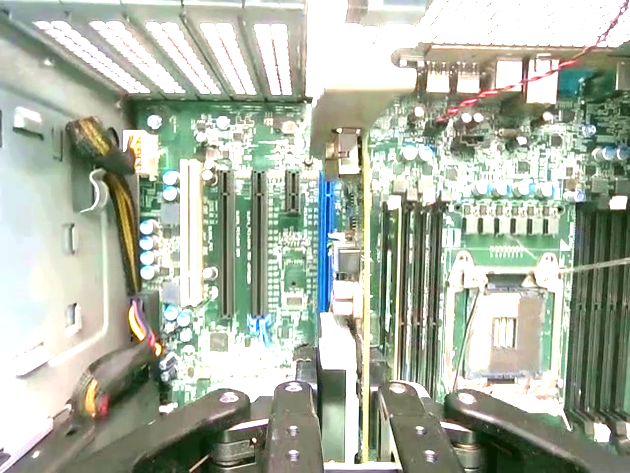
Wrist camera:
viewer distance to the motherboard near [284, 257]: 0.24 m
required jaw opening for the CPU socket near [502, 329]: 0.08 m
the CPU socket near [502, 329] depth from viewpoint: 0.25 m
